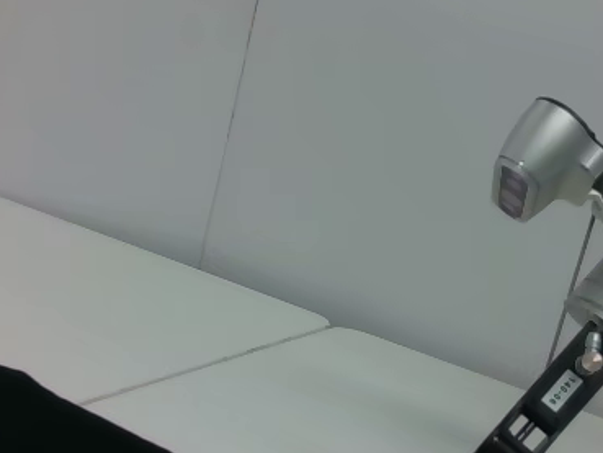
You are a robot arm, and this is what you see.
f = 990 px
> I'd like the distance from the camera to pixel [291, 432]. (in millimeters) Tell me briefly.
The range from the camera to pixel [291, 432] is 646 millimeters.
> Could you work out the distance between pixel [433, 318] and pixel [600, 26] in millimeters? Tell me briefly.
The vector from pixel [433, 318] to pixel [600, 26] has a length of 285 millimeters.
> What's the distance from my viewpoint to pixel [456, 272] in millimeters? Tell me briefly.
The distance between the lens and pixel [456, 272] is 895 millimeters.
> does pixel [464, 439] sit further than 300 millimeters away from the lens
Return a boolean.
True
